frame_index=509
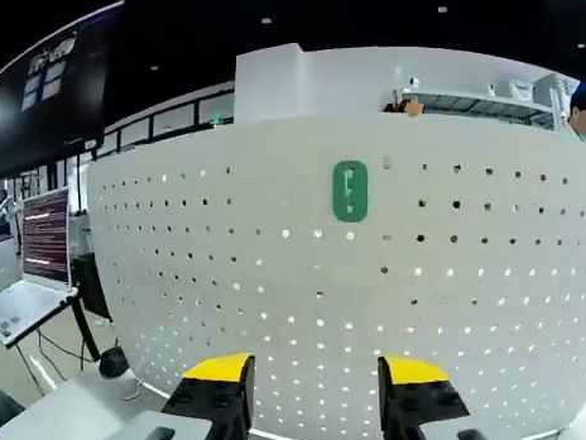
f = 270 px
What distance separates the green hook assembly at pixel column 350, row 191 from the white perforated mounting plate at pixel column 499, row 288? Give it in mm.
That's roughly 143mm.
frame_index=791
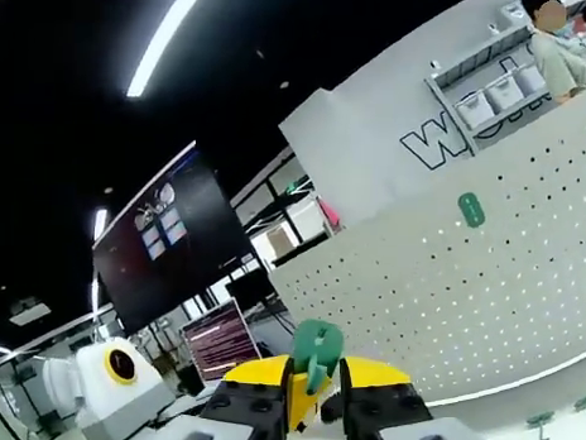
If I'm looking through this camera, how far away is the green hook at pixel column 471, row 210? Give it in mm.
Looks like 274mm.
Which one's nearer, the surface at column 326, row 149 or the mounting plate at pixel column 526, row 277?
The mounting plate at pixel column 526, row 277 is nearer.
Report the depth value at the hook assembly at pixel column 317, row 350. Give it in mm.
114mm, roughly.
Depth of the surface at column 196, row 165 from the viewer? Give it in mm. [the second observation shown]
660mm, roughly.
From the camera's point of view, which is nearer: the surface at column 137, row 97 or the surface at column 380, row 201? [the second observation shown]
Looks like the surface at column 137, row 97.
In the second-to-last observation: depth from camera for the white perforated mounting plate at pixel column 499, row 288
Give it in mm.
That's 158mm.
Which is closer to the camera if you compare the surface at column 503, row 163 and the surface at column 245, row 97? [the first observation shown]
Looks like the surface at column 503, row 163.
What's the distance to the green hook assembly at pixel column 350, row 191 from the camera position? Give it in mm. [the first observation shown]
Looks like 187mm.
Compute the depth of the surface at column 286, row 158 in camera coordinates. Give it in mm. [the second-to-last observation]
I'd say 199mm.
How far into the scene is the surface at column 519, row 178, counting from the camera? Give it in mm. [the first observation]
Maybe 142mm.
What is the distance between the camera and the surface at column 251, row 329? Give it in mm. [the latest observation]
Around 2543mm.
